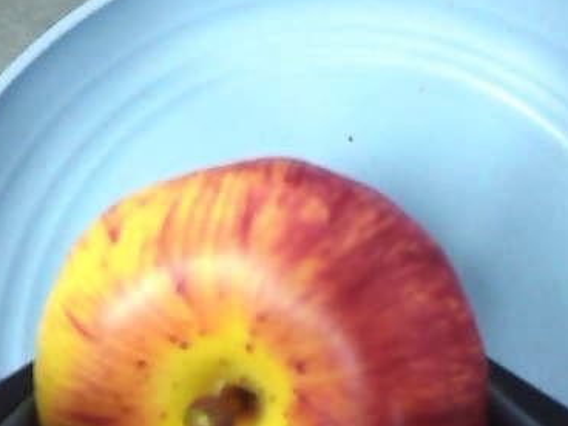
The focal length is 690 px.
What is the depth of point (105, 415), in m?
0.09
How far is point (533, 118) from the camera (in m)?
0.17
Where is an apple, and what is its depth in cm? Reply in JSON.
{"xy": [256, 371], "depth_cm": 8.8}
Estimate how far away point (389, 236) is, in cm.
9.3
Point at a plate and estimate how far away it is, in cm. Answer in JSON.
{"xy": [534, 138], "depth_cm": 17.4}
